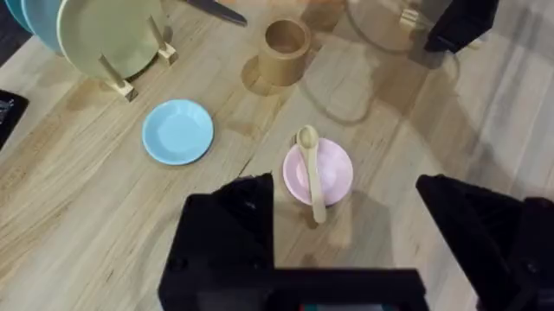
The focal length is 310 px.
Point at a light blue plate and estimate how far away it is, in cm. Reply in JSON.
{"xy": [177, 132], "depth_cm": 36.3}
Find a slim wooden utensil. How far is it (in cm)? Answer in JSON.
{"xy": [311, 169], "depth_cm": 34.7}
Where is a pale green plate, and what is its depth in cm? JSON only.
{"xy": [108, 30], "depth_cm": 31.5}
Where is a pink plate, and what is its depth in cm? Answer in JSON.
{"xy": [333, 174], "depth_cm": 35.7}
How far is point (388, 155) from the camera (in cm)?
37.4
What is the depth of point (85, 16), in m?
0.291
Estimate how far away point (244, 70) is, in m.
0.395
